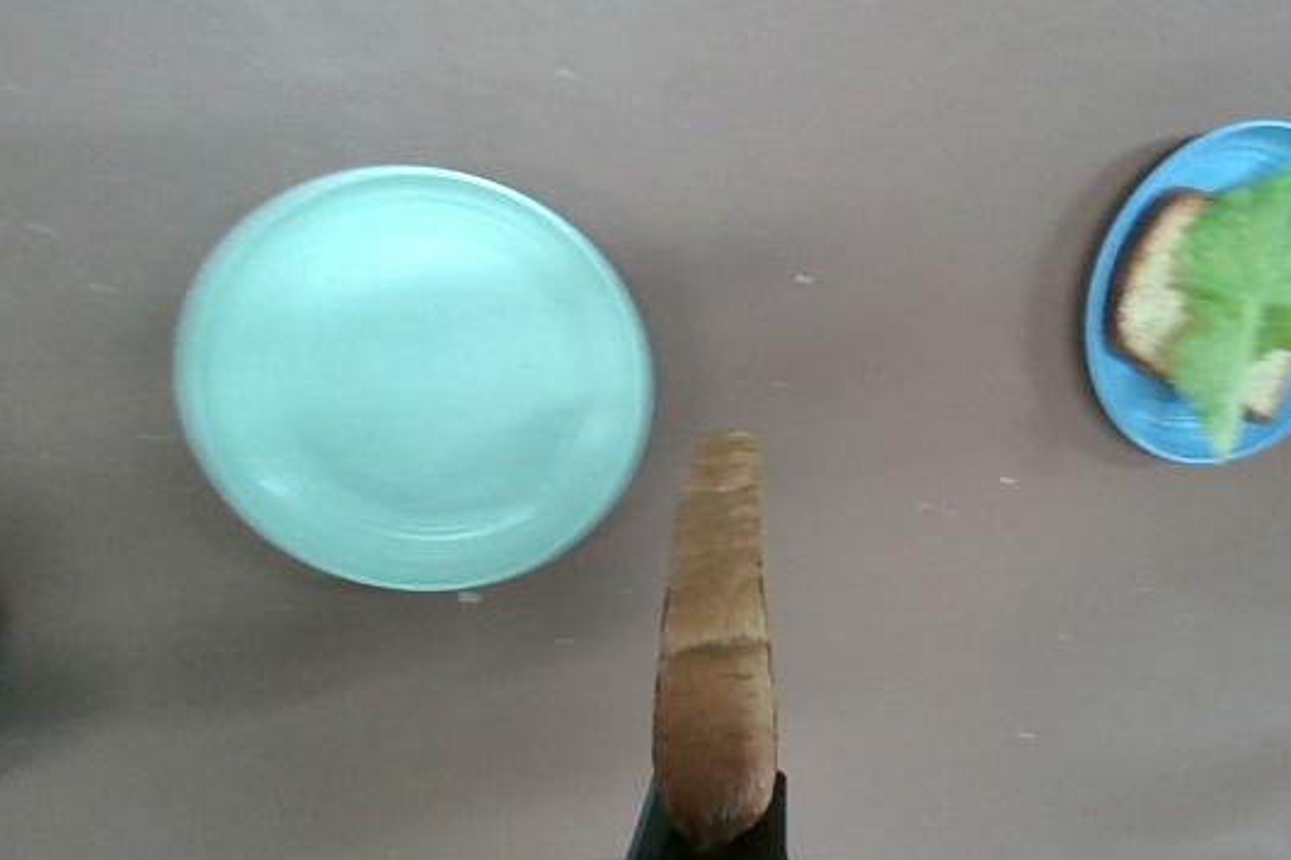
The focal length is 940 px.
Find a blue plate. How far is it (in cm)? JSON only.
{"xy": [415, 379], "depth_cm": 44.0}
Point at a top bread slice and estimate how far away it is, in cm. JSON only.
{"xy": [1146, 318], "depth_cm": 52.7}
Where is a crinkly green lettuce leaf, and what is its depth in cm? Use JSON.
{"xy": [1260, 262], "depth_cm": 50.7}
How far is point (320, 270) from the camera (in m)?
0.41
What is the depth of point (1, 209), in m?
0.38
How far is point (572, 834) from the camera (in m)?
0.56
